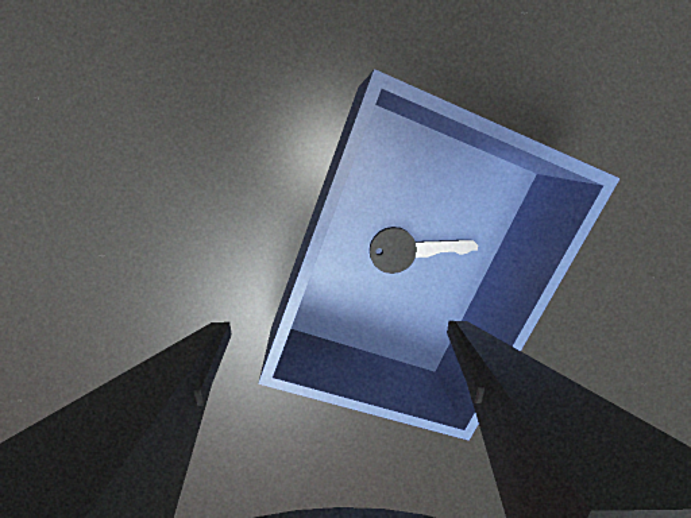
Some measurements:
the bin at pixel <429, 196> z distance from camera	197 millimeters
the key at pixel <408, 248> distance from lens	200 millimeters
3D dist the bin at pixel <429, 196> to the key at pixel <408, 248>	29 millimeters
